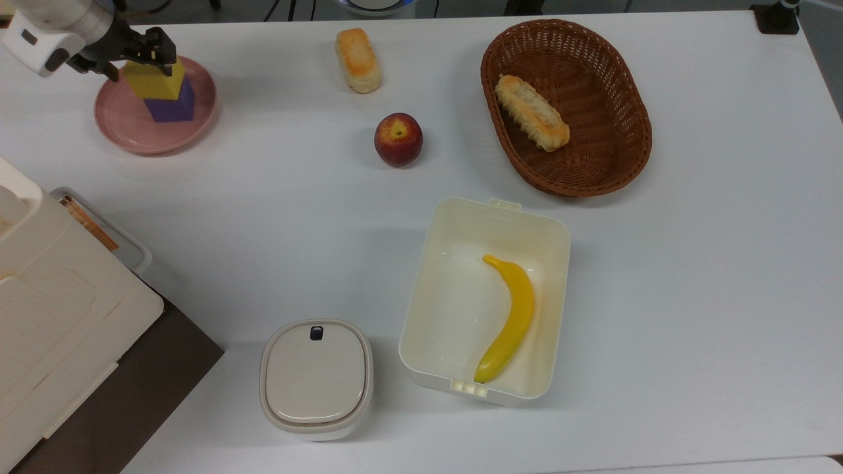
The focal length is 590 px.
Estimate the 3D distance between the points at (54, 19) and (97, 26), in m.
0.050
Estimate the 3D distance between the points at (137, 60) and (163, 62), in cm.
3.8
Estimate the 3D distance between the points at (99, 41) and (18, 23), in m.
0.083
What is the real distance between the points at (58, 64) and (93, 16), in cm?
7.5
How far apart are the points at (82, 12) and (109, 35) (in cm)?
6.2
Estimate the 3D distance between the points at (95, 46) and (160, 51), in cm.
9.4
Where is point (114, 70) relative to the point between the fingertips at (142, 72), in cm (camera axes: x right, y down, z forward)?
-3.8, -0.1, -0.7
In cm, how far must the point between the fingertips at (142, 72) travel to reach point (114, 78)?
4.0
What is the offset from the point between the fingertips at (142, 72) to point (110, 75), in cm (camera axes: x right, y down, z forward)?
-3.6, 1.2, -2.5
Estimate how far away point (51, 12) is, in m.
0.641
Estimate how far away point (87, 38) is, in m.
0.699
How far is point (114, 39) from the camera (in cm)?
74.0
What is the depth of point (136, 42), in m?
0.786
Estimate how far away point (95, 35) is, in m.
0.703
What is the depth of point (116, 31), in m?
0.740
